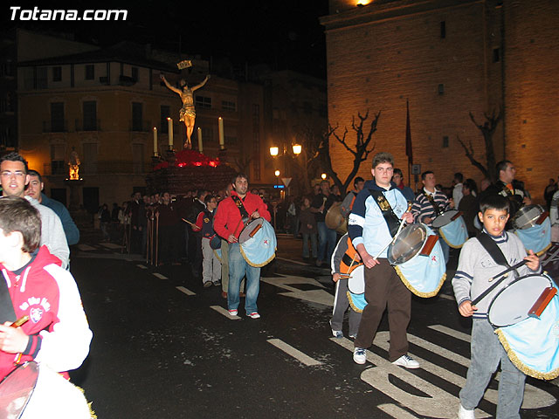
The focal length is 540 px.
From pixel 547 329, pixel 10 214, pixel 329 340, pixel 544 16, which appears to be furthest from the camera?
pixel 544 16

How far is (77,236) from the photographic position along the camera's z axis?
555 cm

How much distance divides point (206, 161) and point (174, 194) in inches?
67.2

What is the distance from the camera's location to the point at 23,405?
2.14 metres

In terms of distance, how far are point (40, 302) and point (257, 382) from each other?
300 centimetres

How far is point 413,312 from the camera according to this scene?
25.8 feet

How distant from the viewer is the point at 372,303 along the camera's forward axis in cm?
554

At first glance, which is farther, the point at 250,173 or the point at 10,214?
the point at 250,173

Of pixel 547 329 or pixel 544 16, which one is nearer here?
pixel 547 329

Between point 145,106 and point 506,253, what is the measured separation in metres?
48.7

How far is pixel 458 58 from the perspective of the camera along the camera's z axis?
3375cm

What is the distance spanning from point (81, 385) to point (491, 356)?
144 inches

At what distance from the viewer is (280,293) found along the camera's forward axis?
9.57 meters

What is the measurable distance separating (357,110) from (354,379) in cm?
3340

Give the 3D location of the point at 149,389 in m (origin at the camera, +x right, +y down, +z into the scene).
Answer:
(-1.19, 1.65, 4.93)

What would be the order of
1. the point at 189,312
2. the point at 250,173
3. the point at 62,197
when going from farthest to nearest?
the point at 250,173 → the point at 62,197 → the point at 189,312

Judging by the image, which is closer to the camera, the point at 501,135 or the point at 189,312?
the point at 189,312

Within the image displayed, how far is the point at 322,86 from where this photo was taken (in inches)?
2756

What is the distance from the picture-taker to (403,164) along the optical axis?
117 feet

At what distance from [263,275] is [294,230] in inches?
386

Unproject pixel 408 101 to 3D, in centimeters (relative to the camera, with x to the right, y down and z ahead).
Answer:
(841, -704, 3512)

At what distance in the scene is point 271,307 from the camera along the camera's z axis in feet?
27.6

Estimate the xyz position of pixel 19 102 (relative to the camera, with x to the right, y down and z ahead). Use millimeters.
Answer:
(-23448, -9655, 48562)
